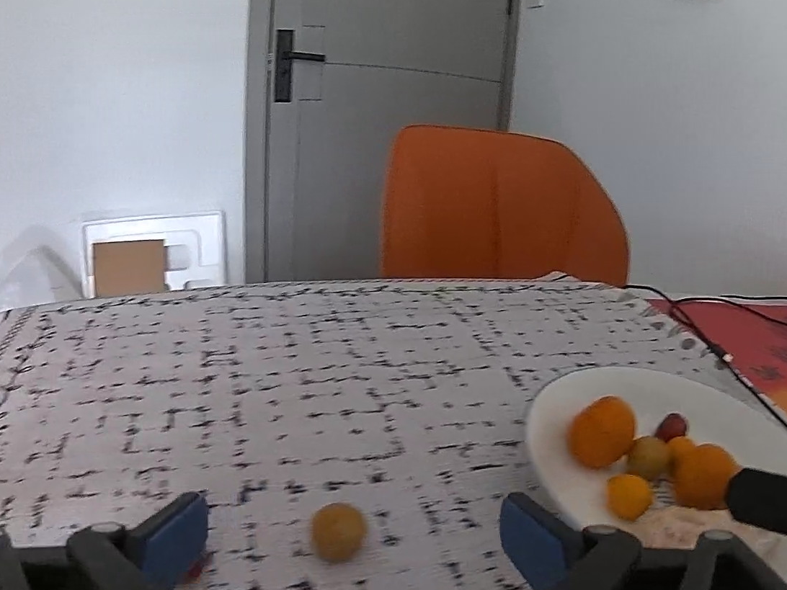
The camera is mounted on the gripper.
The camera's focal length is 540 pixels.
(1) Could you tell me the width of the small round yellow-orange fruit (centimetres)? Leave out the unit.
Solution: 2.5
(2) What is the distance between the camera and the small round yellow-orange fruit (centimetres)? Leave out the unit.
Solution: 22.8
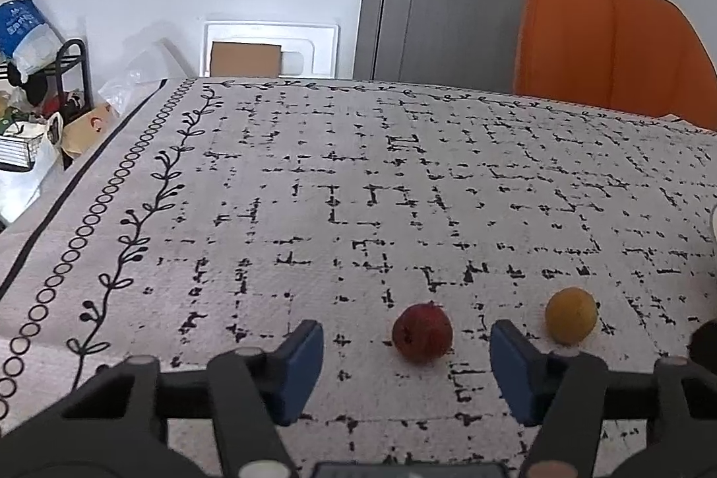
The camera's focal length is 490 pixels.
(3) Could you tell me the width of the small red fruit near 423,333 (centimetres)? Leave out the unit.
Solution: 2.5
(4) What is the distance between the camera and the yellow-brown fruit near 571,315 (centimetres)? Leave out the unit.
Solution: 20.9
